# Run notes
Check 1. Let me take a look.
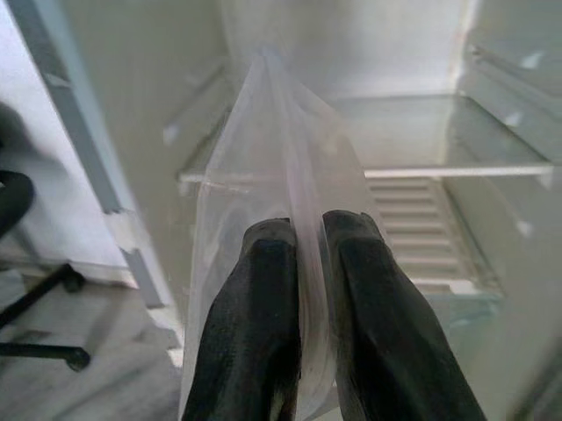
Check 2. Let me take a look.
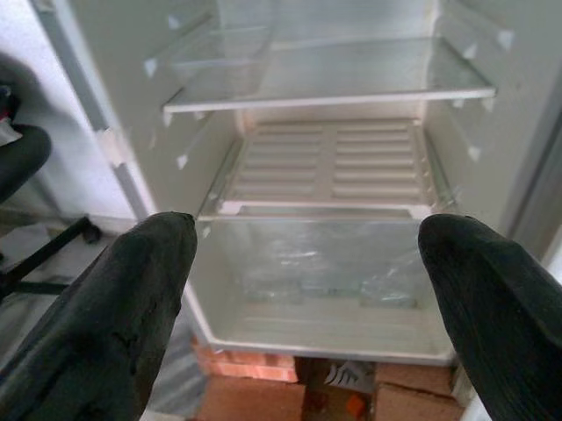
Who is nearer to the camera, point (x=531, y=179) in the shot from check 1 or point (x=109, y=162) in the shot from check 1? point (x=109, y=162) in the shot from check 1
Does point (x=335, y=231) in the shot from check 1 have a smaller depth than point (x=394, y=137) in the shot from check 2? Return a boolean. True
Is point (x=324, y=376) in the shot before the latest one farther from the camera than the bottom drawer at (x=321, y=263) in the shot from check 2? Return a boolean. False
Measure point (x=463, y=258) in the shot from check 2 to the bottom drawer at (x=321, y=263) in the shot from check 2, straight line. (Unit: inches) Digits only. 21.1
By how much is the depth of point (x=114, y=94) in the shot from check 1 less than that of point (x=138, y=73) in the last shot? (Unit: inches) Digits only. 5.0
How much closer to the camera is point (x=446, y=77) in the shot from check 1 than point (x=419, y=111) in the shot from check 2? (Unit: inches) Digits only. 4.3
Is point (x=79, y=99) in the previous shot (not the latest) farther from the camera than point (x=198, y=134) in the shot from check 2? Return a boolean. False
